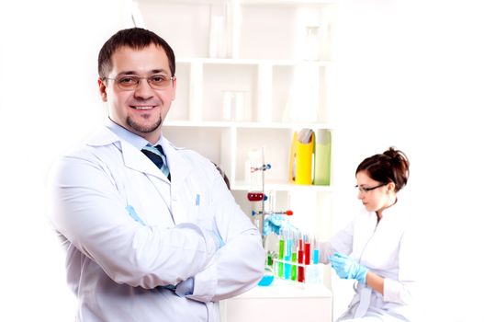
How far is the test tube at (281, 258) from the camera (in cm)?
279.7
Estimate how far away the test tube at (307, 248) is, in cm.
270.3
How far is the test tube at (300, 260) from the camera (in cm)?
272.3
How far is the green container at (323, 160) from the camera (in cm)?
305.1
